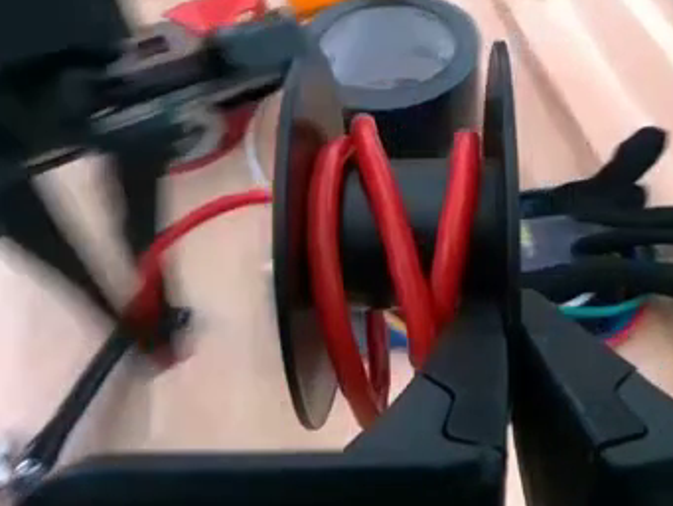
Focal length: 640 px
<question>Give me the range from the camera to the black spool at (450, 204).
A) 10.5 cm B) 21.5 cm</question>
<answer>A)</answer>
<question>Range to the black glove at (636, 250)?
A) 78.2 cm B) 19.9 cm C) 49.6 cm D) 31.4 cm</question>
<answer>D)</answer>
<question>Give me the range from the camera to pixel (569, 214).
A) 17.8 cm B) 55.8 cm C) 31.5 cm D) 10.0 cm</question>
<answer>C)</answer>
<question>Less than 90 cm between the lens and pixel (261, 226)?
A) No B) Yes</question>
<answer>B)</answer>
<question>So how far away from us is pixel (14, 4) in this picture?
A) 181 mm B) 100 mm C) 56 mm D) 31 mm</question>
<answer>A)</answer>
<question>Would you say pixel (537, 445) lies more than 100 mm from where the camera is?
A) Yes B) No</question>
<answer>B)</answer>
